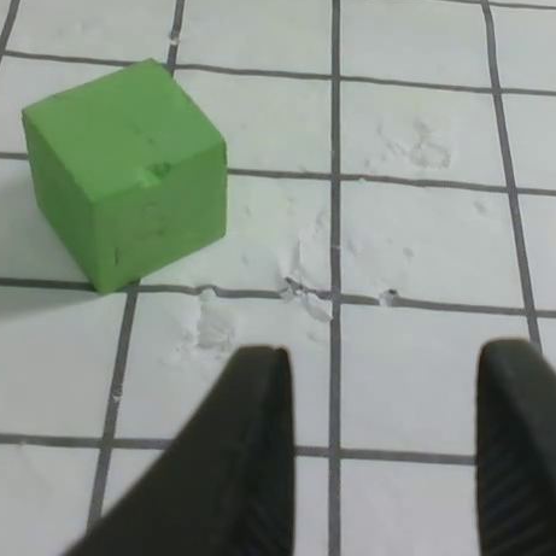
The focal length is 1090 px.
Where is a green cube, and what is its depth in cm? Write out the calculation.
Pixel: (126, 144)
Edges: (87, 83), (173, 259)
Apparent span = sqrt((173 - 87)^2 + (259 - 83)^2) = 196 px
Physical span ≈ 4.6 cm
Depth = focal length * physical span / apparent span = 1090 * 4.6 / 196 = 25.6 cm
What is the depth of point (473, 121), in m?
0.309
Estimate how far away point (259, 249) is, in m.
0.269
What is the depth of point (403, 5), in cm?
34.4
